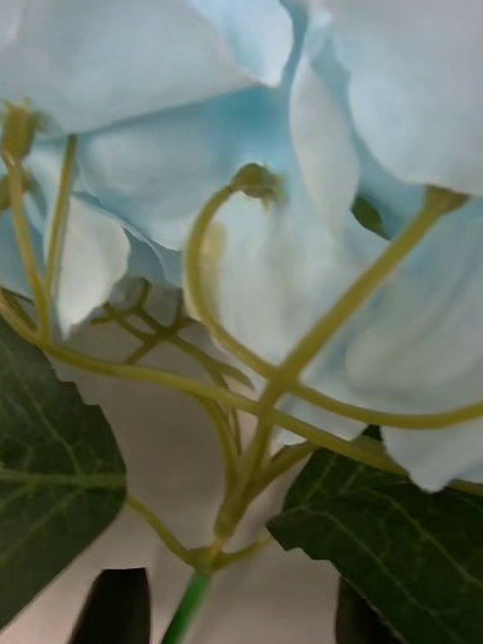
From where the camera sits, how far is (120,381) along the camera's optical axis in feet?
0.364

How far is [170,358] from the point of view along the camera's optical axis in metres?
0.110

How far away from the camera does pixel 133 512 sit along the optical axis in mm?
110

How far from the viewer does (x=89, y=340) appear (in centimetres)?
11.1

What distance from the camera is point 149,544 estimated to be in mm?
110

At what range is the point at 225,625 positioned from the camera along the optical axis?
110 mm

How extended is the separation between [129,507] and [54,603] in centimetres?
3.0

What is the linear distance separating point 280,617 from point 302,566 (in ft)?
0.045

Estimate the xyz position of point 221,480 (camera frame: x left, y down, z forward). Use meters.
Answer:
(0.005, 0.037, 0.110)

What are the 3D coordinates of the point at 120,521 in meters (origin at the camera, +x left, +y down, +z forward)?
(0.028, 0.047, 0.110)

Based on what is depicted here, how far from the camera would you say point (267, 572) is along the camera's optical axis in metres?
0.110

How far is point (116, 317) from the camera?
0.363 ft

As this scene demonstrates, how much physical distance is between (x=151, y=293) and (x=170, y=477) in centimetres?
4.3

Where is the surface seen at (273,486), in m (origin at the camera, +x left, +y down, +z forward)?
(-0.007, 0.038, 0.109)

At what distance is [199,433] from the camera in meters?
0.110

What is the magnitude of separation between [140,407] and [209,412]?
1.7 centimetres
